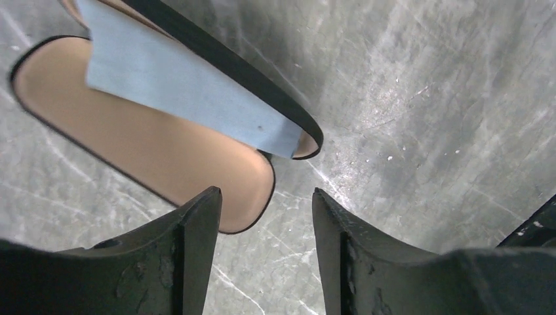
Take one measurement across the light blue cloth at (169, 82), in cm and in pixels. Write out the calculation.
Physical size: about 14.1 cm
Endpoints: (93, 43), (295, 149)
Size in the image = sqrt((295 - 93)^2 + (149 - 43)^2) = 228 px
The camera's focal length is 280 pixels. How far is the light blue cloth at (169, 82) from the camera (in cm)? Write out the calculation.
Distance = focal length * physical size / size in the image = 280 * 14.1 / 228 = 17.3 cm
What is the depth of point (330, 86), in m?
0.180
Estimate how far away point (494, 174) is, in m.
0.196
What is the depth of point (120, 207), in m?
0.231
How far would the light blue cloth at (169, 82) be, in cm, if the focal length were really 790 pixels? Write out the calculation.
Distance = focal length * physical size / size in the image = 790 * 14.1 / 228 = 48.9 cm
